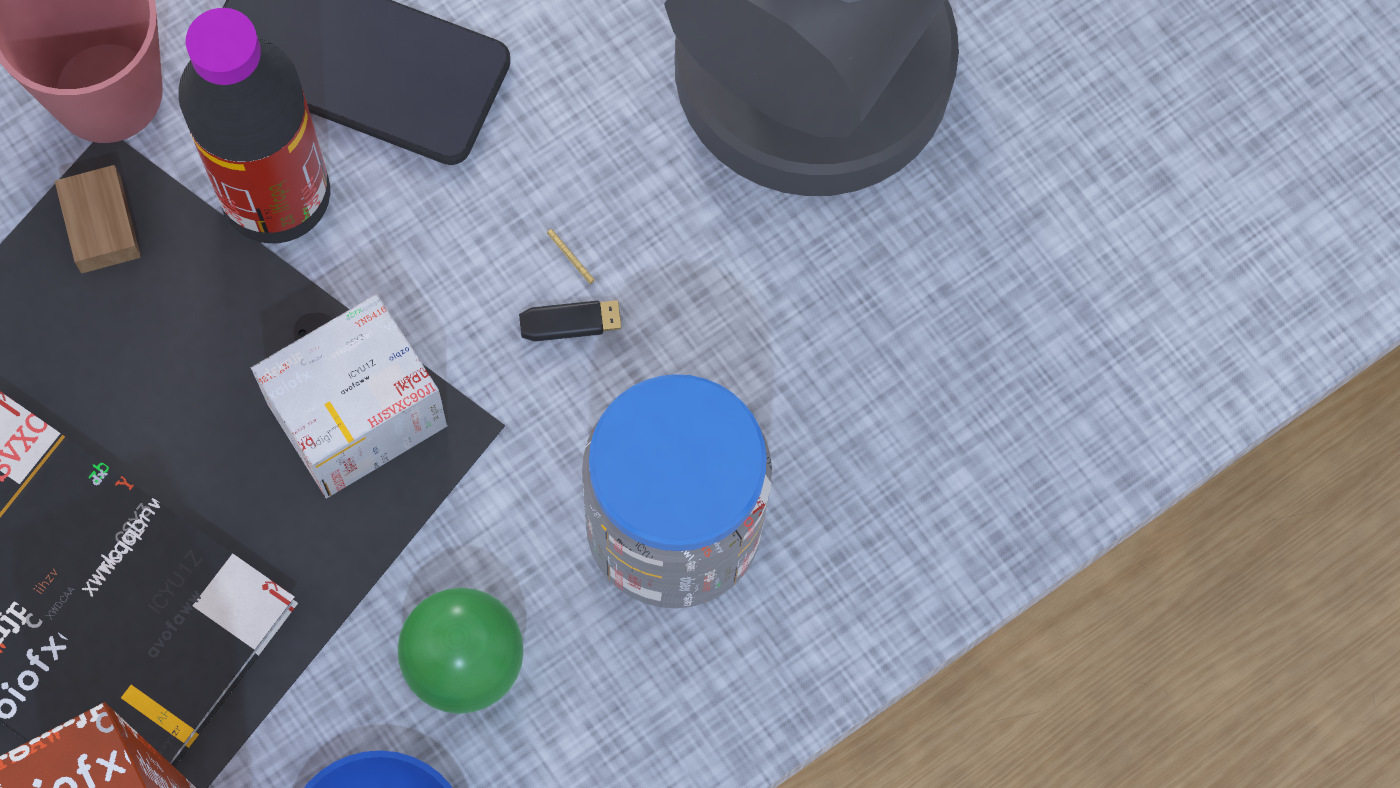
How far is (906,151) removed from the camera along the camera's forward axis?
1234 millimetres

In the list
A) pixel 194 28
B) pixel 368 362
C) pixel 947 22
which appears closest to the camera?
pixel 194 28

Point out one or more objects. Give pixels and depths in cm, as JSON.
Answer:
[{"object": "bottle", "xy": [252, 129], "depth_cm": 111.7}, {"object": "phone", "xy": [387, 69], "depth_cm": 125.9}]

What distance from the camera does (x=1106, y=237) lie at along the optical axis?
4.103 feet

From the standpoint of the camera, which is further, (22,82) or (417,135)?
(417,135)

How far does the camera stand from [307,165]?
3.877 feet

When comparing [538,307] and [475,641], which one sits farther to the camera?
[538,307]

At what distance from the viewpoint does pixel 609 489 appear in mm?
1086

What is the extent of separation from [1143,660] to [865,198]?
0.659 meters

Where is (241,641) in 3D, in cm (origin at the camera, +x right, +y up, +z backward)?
(-20.9, -11.3, -116.4)

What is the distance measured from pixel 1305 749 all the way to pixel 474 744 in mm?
816

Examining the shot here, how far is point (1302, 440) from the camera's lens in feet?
6.078

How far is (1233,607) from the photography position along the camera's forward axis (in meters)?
1.814

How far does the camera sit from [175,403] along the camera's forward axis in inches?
47.71

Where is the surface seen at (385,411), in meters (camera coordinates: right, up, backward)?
(-0.142, -0.008, -1.152)

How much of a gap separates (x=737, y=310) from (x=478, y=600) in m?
0.201

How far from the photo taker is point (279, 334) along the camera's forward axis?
122.4cm

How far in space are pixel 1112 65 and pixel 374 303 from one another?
0.393 meters
